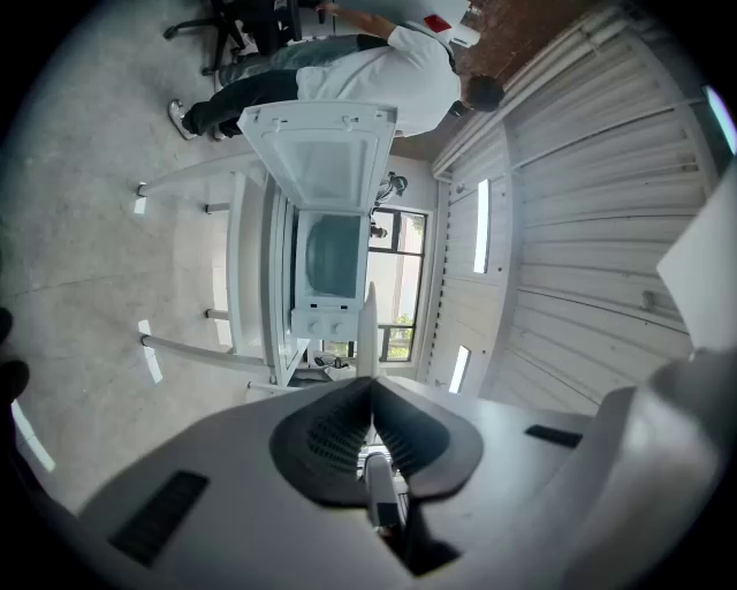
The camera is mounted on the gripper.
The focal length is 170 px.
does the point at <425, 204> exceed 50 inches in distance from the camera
yep
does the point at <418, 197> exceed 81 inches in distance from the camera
yep
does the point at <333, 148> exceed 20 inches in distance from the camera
nope
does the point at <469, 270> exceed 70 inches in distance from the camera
yep
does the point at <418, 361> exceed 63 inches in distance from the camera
yep
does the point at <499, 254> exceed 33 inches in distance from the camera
yep
